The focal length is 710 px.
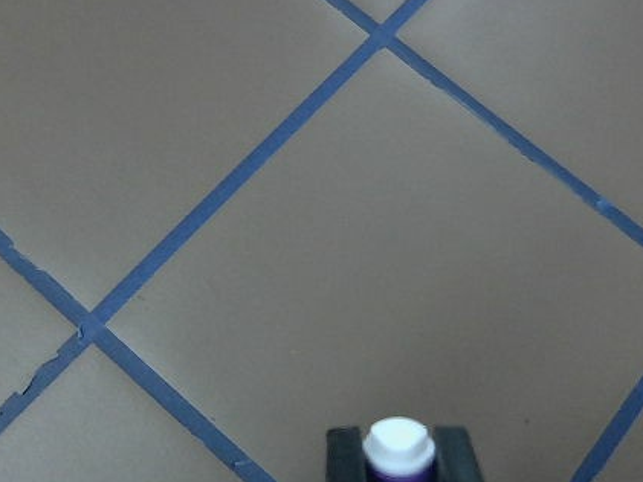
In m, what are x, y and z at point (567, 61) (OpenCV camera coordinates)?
(0.154, -0.113, 0.436)

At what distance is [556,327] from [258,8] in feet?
0.849

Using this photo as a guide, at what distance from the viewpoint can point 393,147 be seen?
0.413 m

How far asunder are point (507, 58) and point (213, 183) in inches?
7.79

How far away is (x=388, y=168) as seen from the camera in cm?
40.9

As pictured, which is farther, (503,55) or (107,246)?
(503,55)

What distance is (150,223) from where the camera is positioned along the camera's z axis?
1.283 ft

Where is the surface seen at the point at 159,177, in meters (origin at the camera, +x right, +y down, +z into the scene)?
(-0.091, -0.036, 0.399)

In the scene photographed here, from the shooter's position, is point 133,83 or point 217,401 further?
point 133,83

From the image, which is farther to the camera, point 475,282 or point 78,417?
point 475,282

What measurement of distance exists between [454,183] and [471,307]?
0.073 metres

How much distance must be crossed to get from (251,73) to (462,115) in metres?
0.129

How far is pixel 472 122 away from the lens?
1.381ft

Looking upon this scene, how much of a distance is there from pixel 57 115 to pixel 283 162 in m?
0.131

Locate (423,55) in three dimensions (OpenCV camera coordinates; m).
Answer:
(0.063, -0.115, 0.432)

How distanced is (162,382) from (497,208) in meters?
0.208

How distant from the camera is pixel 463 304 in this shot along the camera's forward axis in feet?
1.276

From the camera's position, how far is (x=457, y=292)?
1.281ft

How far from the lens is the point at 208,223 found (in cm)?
39.3

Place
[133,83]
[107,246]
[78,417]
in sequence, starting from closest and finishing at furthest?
[78,417] → [107,246] → [133,83]

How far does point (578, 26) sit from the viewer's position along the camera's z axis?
17.49 inches

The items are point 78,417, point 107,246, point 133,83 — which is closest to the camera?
point 78,417

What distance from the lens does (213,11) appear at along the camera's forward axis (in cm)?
43.1
